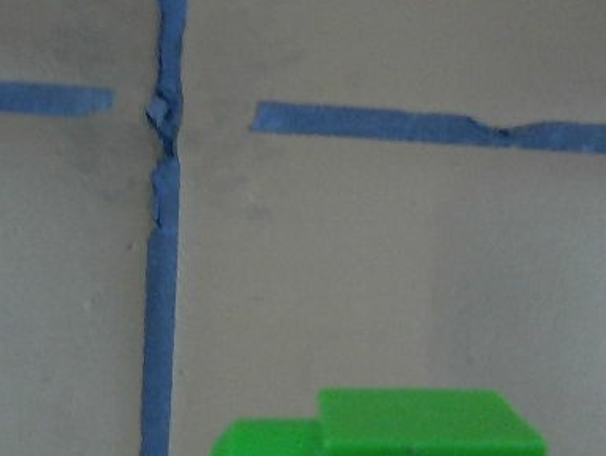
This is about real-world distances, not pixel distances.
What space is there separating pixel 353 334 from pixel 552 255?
82 mm

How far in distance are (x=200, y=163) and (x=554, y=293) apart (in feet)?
0.47

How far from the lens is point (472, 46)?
0.881 feet

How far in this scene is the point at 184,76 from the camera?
0.866 feet

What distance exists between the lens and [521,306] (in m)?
0.28

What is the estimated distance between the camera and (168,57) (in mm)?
263

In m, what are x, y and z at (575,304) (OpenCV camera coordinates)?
(0.104, 0.029, 0.279)

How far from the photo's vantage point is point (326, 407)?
0.441 ft

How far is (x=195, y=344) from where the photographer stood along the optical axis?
272mm

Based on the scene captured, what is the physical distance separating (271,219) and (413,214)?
0.174 ft

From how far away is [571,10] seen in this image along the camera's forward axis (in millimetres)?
269

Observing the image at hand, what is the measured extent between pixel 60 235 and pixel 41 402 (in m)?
0.06

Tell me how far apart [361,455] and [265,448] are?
0.78 inches

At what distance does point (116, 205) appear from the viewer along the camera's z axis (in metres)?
0.27

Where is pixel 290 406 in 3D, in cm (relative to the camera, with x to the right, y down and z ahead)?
(-0.5, 6.8, 27.6)

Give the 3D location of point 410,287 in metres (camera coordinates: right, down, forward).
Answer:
(0.041, 0.022, 0.275)

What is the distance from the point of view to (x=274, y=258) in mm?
271
